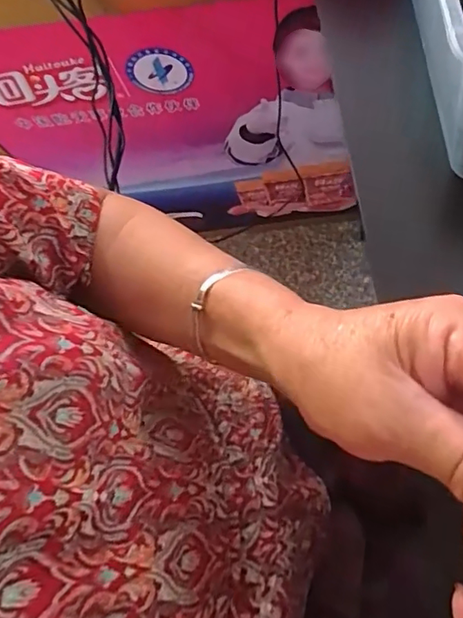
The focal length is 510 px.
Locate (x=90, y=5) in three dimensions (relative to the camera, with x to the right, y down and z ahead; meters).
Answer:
(-0.167, -0.363, 0.565)

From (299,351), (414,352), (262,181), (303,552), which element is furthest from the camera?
(262,181)

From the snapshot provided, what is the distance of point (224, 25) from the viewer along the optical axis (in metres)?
0.58

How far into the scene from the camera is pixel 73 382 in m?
0.27

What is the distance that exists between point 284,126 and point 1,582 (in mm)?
685

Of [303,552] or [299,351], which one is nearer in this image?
[299,351]

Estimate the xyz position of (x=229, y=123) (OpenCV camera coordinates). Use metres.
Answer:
(-0.001, -0.301, 0.777)

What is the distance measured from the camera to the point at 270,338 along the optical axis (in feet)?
0.78

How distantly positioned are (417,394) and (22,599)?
165 mm

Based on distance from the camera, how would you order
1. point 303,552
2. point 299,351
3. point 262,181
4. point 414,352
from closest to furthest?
point 414,352
point 299,351
point 303,552
point 262,181

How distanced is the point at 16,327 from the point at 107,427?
67mm

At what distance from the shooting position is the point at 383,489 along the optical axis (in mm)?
478

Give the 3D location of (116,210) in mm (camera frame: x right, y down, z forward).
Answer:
(-71, -70, 344)

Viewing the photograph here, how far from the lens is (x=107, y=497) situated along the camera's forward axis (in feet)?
0.92

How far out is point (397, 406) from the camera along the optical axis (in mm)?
187

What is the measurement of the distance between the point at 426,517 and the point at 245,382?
0.603 feet

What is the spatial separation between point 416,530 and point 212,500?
21.8 centimetres

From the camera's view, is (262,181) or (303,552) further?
(262,181)

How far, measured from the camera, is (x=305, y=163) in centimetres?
88.5

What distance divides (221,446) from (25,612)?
0.14 meters

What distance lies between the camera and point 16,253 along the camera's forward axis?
28.0cm

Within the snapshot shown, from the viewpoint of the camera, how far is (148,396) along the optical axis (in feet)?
1.08
